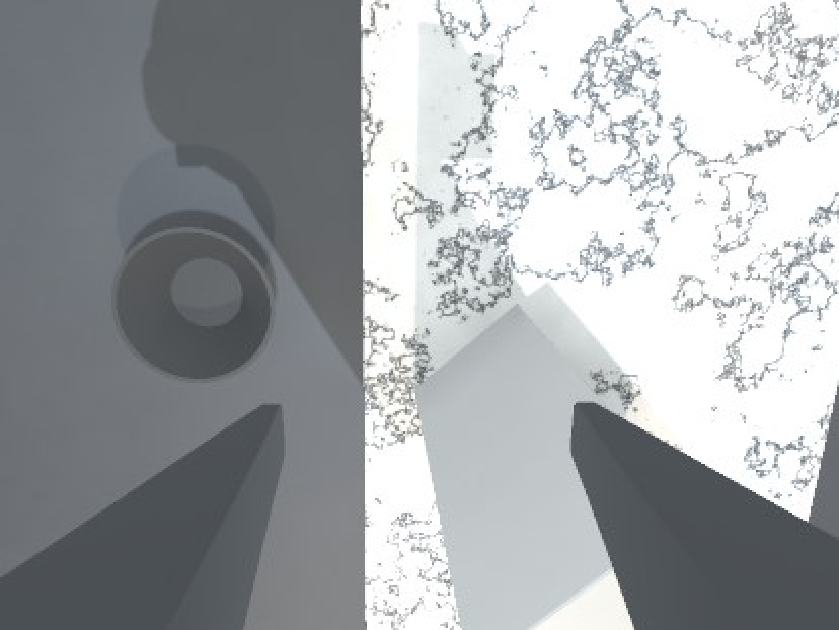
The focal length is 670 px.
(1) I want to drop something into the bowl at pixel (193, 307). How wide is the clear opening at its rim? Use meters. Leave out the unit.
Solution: 0.087
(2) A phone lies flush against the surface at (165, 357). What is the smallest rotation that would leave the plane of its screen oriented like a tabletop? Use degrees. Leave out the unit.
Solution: 58
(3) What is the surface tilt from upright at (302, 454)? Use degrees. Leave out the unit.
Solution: 90
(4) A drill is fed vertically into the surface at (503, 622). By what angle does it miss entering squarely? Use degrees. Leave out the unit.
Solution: 90
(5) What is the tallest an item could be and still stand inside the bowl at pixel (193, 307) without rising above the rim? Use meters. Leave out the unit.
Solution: 0.034
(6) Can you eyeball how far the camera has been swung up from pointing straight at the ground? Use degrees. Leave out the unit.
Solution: 17
